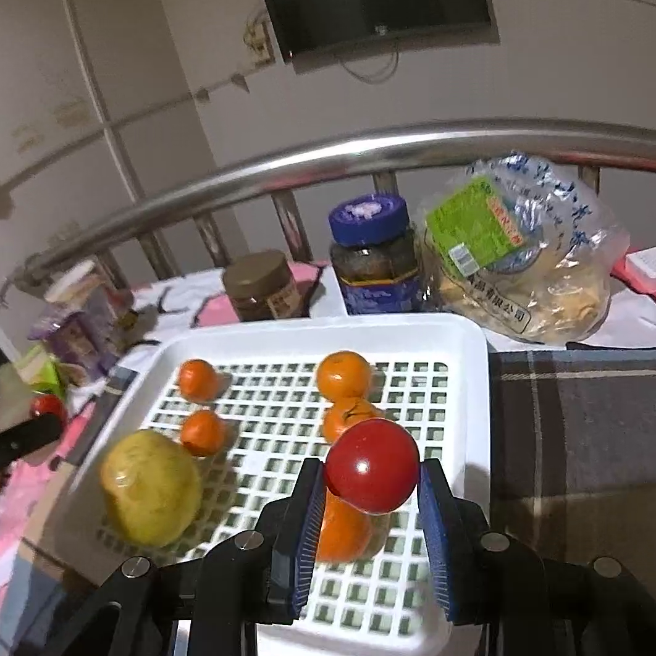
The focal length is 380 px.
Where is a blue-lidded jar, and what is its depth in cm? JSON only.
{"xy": [375, 261], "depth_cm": 27.9}
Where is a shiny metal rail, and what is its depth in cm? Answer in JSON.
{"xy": [584, 144], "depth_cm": 33.4}
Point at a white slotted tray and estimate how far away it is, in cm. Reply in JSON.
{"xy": [371, 627], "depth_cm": 16.7}
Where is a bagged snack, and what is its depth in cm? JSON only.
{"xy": [522, 248], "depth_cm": 26.3}
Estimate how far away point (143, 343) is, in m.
0.44
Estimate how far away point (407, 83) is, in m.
1.10
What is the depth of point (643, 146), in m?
0.31
